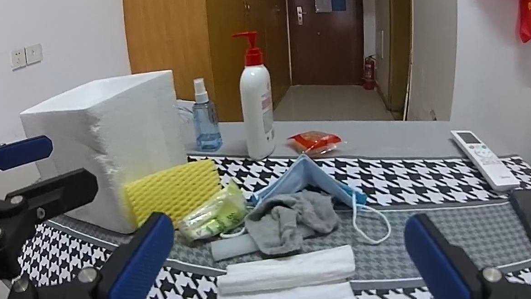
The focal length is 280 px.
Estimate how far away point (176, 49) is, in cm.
146.5
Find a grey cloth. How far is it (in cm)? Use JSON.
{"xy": [274, 222], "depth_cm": 27.9}
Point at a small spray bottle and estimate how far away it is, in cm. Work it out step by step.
Pixel: (208, 135)
Opposite edges: (202, 78), (210, 151)
Apparent span = sqrt((210 - 202)^2 + (151 - 78)^2) = 73 px
Physical span ≈ 13.0 cm
Depth = focal length * physical span / apparent span = 280 * 13.0 / 73 = 49.9 cm
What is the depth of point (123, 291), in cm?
6.3
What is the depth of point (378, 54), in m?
3.36
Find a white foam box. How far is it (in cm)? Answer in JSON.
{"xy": [117, 127], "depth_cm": 26.2}
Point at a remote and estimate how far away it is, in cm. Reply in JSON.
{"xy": [494, 170], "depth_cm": 32.4}
